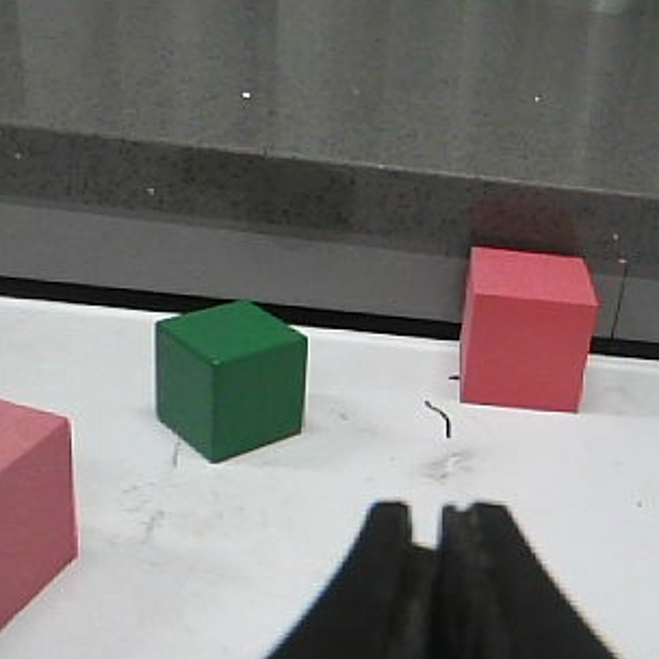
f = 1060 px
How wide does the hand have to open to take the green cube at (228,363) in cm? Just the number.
6.4
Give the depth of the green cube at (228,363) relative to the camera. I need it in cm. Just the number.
43.9
